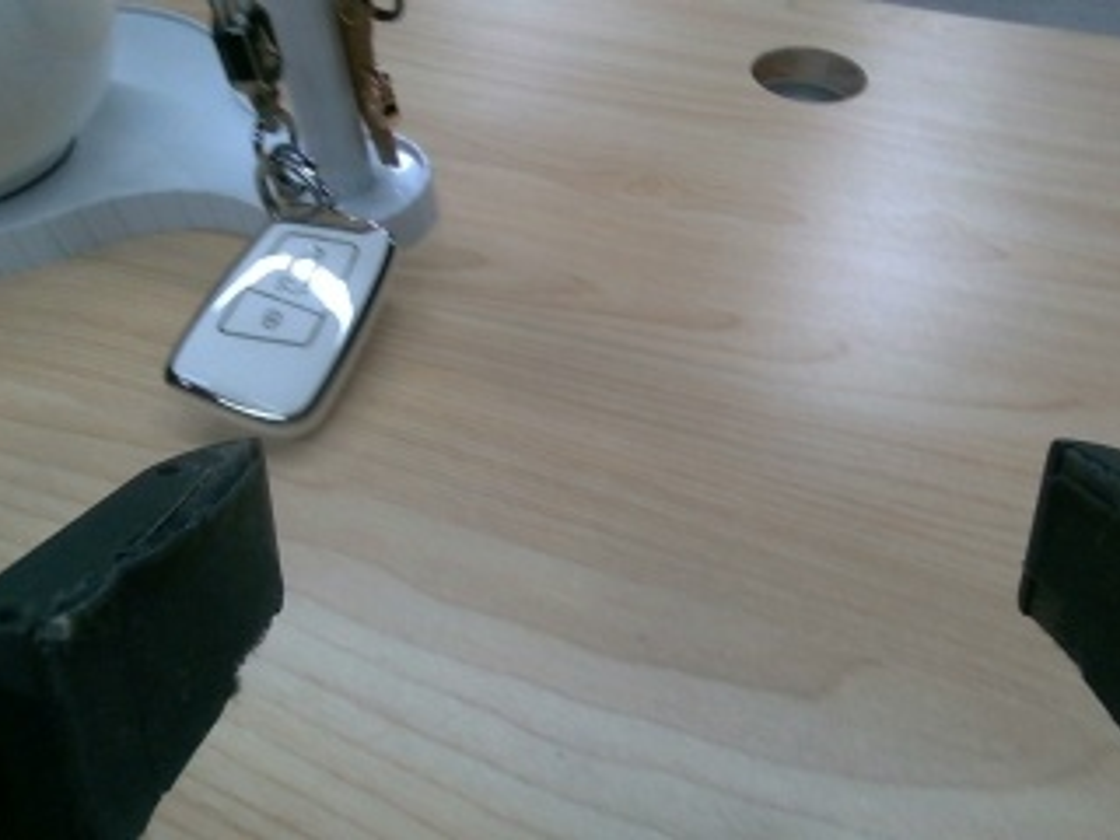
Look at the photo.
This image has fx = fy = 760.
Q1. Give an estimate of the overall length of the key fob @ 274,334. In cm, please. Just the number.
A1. 5.8

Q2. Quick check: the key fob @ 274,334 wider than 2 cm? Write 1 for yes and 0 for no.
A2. 1

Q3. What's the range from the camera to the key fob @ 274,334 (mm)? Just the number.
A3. 196

